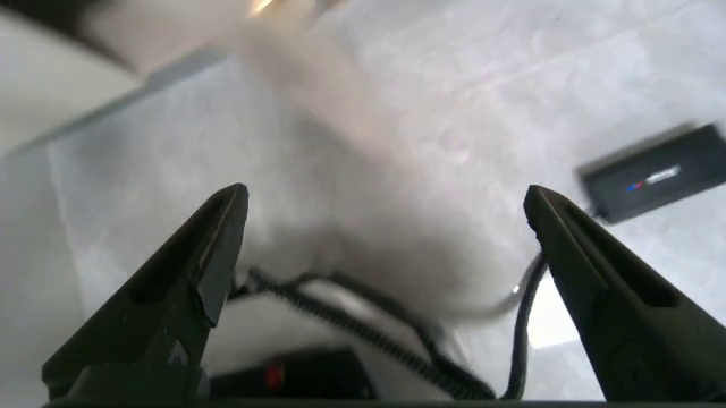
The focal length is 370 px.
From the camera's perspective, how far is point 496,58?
2.319ft

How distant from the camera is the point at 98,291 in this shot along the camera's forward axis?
0.932m

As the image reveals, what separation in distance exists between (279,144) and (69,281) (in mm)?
663

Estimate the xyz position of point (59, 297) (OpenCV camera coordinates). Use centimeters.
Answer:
(-74.8, 22.9, 90.8)

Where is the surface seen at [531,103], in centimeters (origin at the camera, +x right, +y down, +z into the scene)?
(31.6, -18.9, 68.9)

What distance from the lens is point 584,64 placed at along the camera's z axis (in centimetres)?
66.9

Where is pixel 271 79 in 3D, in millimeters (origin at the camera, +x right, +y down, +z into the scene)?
(-194, -269, 794)

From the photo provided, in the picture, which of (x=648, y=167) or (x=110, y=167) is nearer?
(x=648, y=167)

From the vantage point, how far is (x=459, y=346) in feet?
2.312

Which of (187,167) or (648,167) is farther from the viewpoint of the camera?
(187,167)

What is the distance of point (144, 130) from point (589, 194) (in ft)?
3.094

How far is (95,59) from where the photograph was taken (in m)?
0.645

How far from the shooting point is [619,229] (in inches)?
24.48

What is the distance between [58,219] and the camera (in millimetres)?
933

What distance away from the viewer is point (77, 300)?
934 millimetres

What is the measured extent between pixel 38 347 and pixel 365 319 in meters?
0.850

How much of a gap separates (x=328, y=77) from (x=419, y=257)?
0.413 meters

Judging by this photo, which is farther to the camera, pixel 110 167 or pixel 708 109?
pixel 110 167

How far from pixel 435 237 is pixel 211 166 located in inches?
20.25

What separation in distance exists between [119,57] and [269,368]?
0.673 m

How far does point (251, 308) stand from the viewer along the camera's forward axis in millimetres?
543
